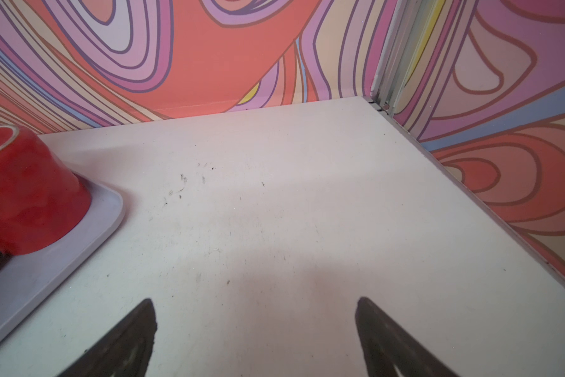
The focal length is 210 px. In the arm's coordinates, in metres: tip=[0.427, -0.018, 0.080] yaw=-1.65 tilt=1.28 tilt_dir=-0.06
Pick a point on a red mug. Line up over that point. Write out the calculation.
Red mug: at (25, 199)
Where the gripper would land: (257, 349)
Error right in the image: about -0.192 m
Error up in the image: about 0.093 m
Image right, in the arm's axes = (cos(yaw), sin(yaw)) = (cos(-1.65), sin(-1.65)) = (-0.079, -0.997)
Image up, in the arm's axes = (-sin(yaw), cos(yaw)) = (0.997, -0.079)
Move = error right * image right + error up * image up = -0.192 * (-0.079, -0.997) + 0.093 * (0.997, -0.079) = (0.108, 0.184) m
Goal = tip + move = (0.427, -0.018) + (0.108, 0.184) = (0.535, 0.166) m
Distance to move = sqrt(0.108^2 + 0.184^2) = 0.213 m
Lined up to begin with (within 0.02 m)? 0.213 >= 0.02, so no
